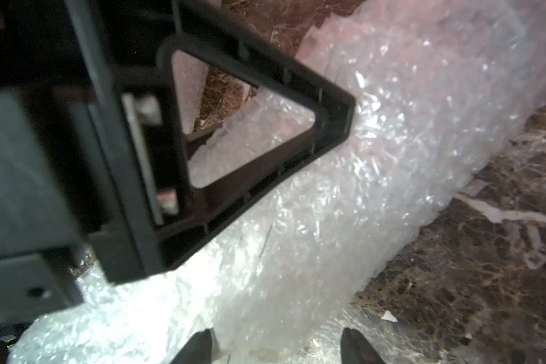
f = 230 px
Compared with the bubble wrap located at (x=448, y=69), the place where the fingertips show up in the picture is lower.
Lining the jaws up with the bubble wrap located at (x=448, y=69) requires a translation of 6.0 cm right and 9.3 cm up.
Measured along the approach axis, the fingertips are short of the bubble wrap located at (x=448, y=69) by 2.9 cm.
